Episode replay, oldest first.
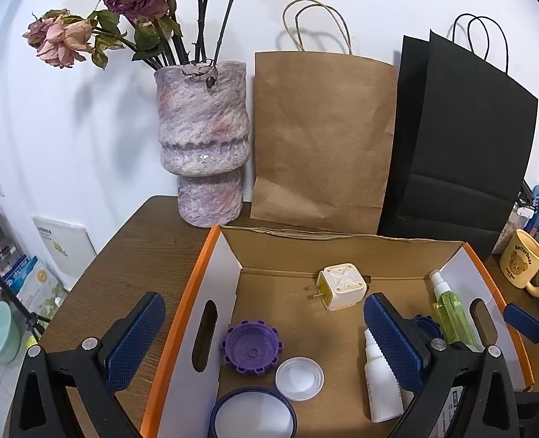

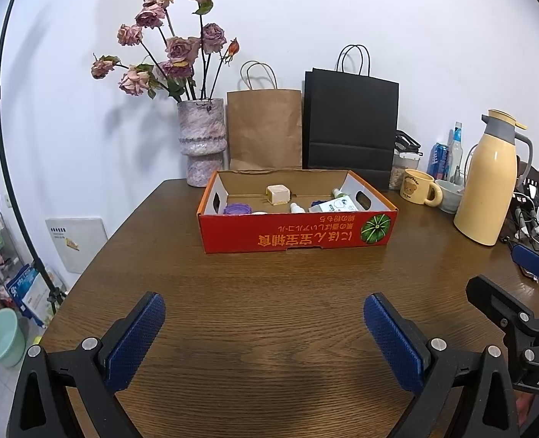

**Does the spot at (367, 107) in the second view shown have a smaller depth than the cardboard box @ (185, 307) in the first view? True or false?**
False

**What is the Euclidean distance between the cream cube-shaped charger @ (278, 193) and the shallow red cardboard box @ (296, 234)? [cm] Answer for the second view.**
17.4

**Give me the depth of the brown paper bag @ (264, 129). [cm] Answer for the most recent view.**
60.4

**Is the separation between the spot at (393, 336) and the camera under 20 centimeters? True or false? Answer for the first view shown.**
True

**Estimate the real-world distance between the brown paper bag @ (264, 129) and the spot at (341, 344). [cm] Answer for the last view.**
54.4

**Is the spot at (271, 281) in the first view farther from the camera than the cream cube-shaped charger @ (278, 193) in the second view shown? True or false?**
False

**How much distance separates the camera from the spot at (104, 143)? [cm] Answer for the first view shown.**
40.9

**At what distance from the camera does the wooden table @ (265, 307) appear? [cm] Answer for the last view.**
27.3

